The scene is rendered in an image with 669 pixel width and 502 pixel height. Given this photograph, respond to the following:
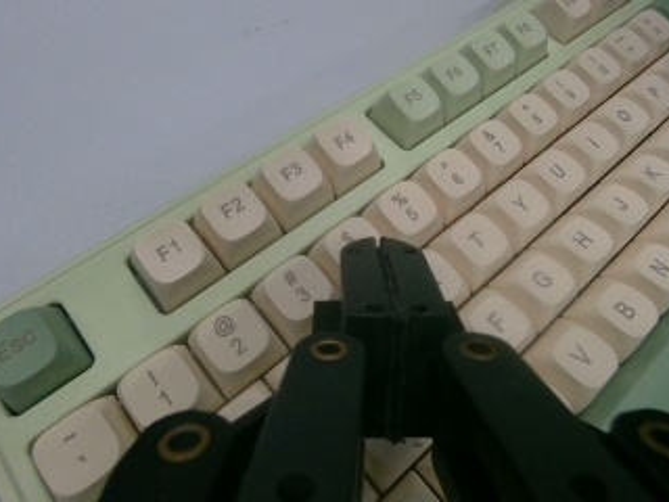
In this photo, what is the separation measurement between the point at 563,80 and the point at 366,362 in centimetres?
13.1

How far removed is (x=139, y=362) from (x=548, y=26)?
0.603 ft

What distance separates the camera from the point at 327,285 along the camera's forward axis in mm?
113

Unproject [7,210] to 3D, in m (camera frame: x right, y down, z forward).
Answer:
(-0.118, -0.015, 0.161)

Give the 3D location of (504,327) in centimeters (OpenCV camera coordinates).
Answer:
(4.2, 1.9, 11.3)

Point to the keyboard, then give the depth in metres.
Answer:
(515, 210), 0.130 metres

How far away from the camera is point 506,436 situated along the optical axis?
0.053 m

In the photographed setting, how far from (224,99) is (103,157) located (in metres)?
0.054

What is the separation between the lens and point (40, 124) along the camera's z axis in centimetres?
18.2

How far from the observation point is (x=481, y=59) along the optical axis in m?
0.152

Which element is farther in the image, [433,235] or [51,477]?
[433,235]

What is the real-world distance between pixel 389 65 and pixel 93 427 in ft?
0.597

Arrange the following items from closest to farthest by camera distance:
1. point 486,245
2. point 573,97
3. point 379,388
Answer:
point 379,388 < point 486,245 < point 573,97

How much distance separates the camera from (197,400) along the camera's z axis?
0.099 meters

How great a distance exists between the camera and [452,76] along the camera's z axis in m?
0.147

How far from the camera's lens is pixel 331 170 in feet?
0.425

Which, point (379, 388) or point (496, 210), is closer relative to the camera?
point (379, 388)

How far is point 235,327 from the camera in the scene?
4.15 inches
